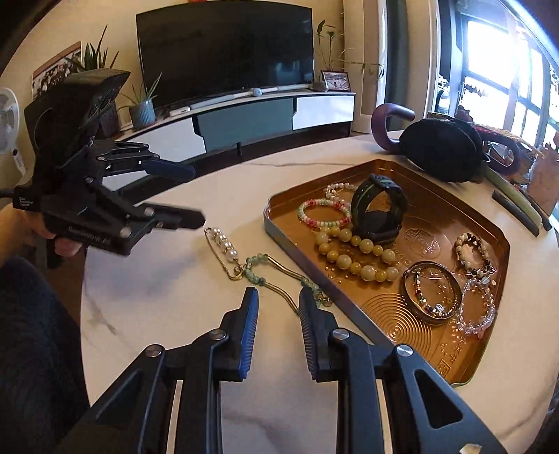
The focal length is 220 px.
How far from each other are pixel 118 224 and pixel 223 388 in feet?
0.418

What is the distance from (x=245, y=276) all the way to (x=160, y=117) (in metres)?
1.123

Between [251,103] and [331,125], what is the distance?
72.6 cm

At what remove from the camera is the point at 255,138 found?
1159 mm

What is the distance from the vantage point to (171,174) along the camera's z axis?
198 millimetres

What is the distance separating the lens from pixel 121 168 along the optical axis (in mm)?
154

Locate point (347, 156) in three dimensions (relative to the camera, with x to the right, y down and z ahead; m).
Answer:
(0.122, -0.143, 0.349)

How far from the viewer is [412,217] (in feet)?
0.742

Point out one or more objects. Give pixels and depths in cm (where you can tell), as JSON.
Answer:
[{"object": "green bead chain", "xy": [280, 279]}, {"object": "gold tray", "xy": [465, 224]}, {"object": "yellow bead bracelet", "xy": [356, 253]}, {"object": "clear crystal bracelet", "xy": [479, 311]}, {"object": "dark watch", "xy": [379, 210]}, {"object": "white marble table", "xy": [157, 290], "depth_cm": 17.0}]

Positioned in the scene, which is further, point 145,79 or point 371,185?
point 145,79

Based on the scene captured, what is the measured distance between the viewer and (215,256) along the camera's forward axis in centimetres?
19.7

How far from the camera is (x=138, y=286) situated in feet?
0.564

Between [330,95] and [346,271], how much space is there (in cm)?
145.2

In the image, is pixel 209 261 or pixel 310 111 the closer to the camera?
pixel 209 261

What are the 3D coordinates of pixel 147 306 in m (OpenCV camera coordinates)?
(-0.115, 0.061, 0.157)

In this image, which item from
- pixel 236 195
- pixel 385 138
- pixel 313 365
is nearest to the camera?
pixel 313 365

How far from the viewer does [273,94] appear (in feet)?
3.540

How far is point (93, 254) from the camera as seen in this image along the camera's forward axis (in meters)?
0.203
